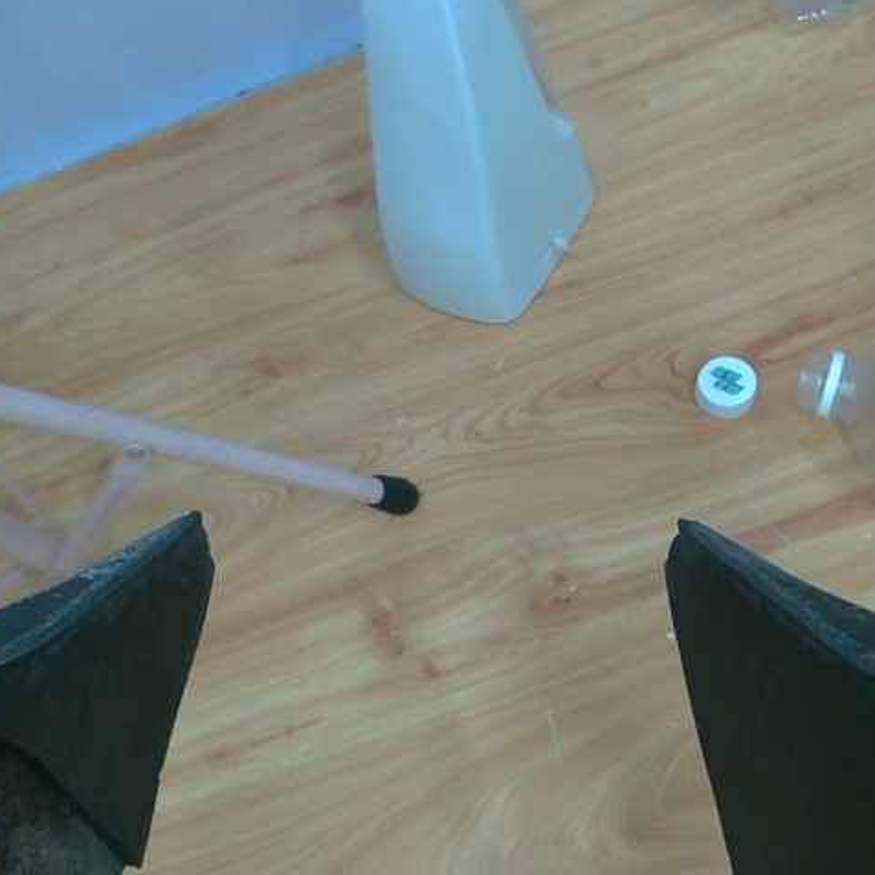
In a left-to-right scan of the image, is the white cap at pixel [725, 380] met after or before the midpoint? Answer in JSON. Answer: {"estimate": "after"}
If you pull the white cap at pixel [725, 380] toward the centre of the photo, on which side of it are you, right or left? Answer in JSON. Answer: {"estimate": "left"}
